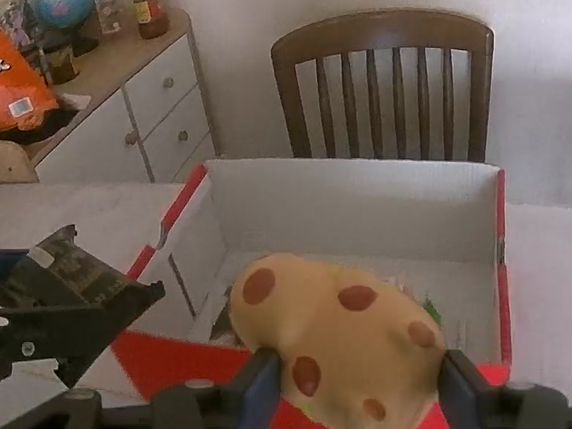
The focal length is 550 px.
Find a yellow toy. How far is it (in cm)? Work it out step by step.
Location: (360, 349)
Endpoints: (298, 408), (371, 275)
Size in the image = √((371 − 298)² + (408 − 275)²) = 152 px
Real size ≈ 3.9 cm
Depth = focal length × real size / size in the image = 550 × 3.9 / 152 = 14.1 cm
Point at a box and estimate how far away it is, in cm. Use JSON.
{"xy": [425, 226], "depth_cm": 50.0}
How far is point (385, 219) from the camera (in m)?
0.503
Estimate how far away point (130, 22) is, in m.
1.174
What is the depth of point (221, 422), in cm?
9.4
